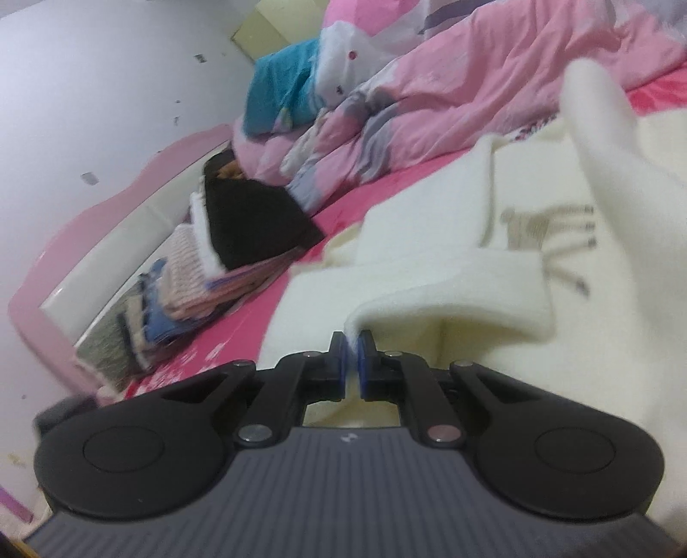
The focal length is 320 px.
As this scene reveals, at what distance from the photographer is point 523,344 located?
13.9cm

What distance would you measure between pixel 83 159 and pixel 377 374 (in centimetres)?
157.6

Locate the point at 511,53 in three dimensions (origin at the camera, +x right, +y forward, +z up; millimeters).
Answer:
(242, 350, 320)

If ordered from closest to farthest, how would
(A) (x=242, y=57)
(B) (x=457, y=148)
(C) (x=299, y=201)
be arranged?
(B) (x=457, y=148) → (C) (x=299, y=201) → (A) (x=242, y=57)

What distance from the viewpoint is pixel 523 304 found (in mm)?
137

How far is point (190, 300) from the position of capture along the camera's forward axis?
1.916ft

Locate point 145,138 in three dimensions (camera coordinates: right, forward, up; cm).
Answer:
(-102.3, 127.2, 65.4)

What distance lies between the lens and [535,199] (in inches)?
9.09

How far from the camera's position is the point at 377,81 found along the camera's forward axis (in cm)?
54.3

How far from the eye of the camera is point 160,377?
2.089ft

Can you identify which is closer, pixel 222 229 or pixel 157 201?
pixel 222 229

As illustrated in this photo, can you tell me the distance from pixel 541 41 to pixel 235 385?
0.518 metres

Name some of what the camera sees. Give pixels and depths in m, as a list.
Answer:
- black garment (253,219): 0.672 m
- pink headboard (86,223): 0.963 m

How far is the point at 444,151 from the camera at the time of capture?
46.8 cm

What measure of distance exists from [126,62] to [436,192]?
198.9 cm

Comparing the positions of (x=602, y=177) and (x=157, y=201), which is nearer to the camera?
(x=602, y=177)

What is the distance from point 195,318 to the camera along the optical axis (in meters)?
0.617

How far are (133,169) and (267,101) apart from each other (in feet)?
2.792
